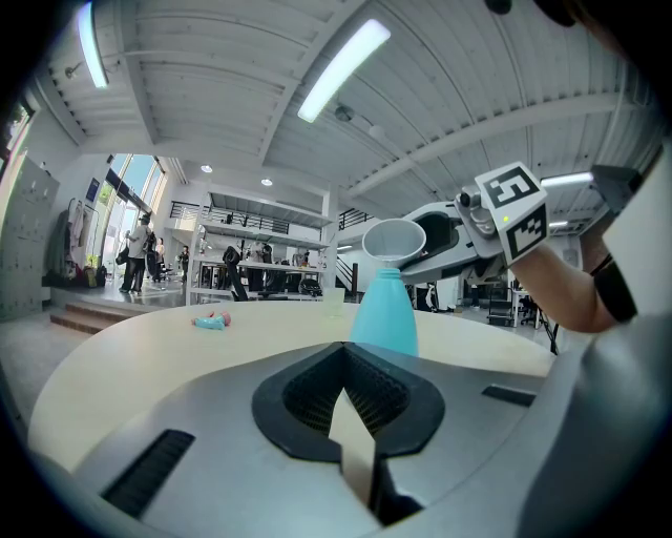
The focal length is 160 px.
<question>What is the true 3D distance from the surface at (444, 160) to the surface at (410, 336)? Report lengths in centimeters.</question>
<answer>307.7 centimeters</answer>
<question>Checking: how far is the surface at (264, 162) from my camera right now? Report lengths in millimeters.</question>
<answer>2321 millimeters</answer>
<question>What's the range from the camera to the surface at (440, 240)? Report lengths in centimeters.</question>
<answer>22.2 centimeters</answer>
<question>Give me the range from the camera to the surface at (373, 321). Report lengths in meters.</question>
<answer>0.150 meters</answer>
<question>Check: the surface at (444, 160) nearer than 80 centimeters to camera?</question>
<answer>no</answer>
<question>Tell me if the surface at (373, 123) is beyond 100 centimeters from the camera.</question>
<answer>yes</answer>
